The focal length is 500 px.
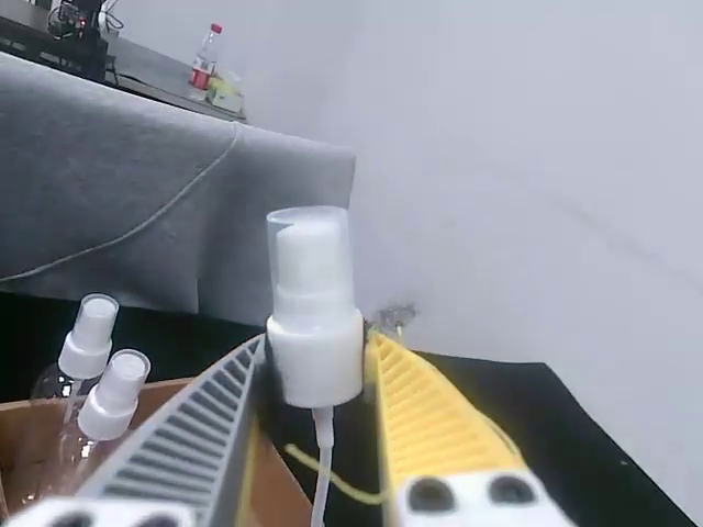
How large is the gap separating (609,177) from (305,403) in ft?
3.20

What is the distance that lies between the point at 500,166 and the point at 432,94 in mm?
282

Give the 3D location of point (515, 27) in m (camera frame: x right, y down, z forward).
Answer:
(0.384, -0.502, 1.101)

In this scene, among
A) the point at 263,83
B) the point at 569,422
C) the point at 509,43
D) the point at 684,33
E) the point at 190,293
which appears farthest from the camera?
the point at 263,83

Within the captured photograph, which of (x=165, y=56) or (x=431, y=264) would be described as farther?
(x=165, y=56)

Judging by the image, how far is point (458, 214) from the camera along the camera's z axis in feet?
3.78

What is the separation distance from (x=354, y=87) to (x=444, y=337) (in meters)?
0.77

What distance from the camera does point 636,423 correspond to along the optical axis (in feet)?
2.79

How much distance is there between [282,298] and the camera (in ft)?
0.39

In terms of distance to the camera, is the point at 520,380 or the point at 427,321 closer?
the point at 520,380

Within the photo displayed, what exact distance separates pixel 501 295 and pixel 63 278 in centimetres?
85.0

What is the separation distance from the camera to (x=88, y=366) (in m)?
0.26

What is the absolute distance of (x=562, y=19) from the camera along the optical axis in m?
1.02

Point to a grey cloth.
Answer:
(132, 209)

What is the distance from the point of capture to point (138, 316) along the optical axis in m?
0.50

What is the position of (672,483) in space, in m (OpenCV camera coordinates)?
(0.537, 0.367, 0.803)

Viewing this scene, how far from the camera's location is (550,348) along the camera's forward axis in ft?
3.20

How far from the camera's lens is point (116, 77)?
1.36 meters
